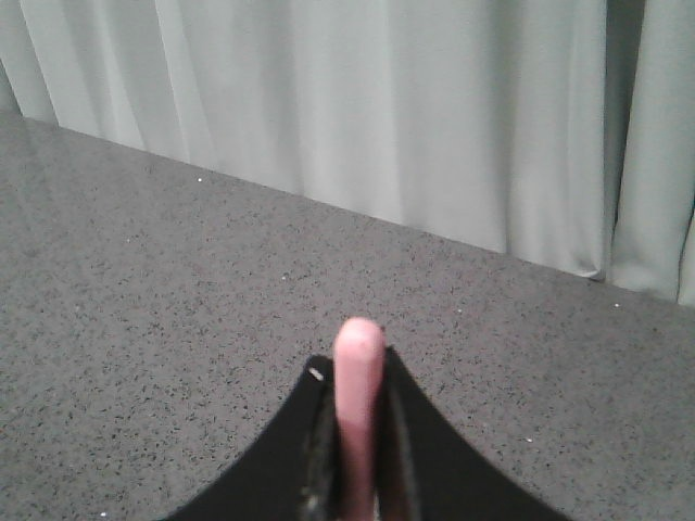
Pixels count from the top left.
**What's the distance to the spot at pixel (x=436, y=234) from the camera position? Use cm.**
56.4

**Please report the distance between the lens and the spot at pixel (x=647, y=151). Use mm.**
406

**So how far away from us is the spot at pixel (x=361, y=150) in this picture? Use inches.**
22.1

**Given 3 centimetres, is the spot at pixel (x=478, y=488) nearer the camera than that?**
No

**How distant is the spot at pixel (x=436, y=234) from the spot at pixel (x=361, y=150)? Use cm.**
11.9

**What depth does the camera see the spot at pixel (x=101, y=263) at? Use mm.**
534

